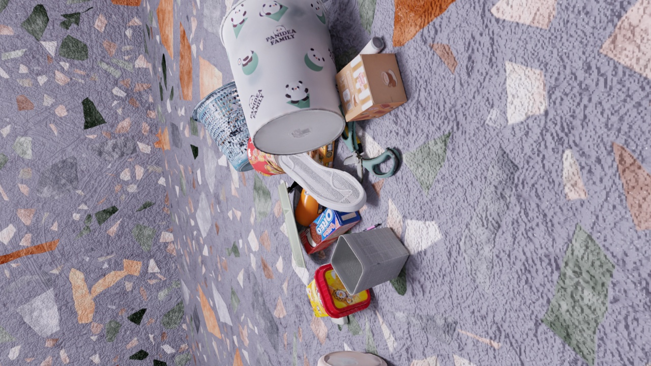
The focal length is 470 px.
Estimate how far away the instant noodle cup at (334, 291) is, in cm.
104.4
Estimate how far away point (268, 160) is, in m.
1.103
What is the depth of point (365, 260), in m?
0.853
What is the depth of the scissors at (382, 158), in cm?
91.6
